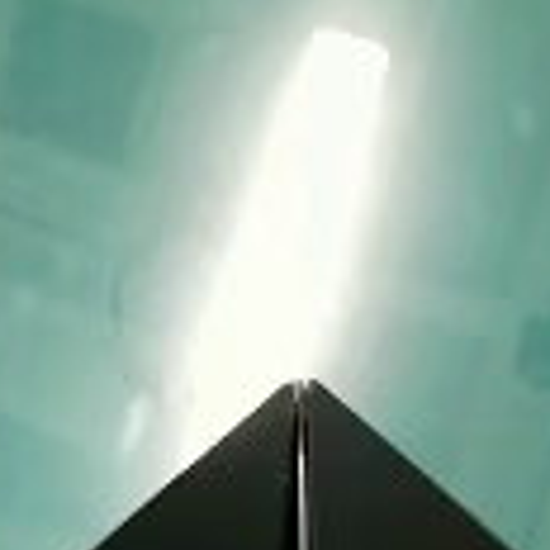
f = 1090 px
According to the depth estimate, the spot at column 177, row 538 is 0.114 meters from the camera.
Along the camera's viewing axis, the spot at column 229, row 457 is 0.137 meters out.
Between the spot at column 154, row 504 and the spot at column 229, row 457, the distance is 0.016 meters.
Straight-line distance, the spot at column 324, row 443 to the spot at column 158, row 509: 0.029 meters.
